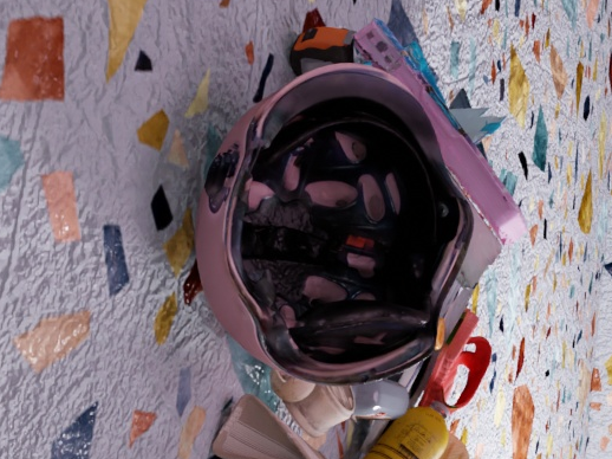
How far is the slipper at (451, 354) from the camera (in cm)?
132.9
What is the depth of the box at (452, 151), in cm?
100.5
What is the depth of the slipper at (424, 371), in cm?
131.9
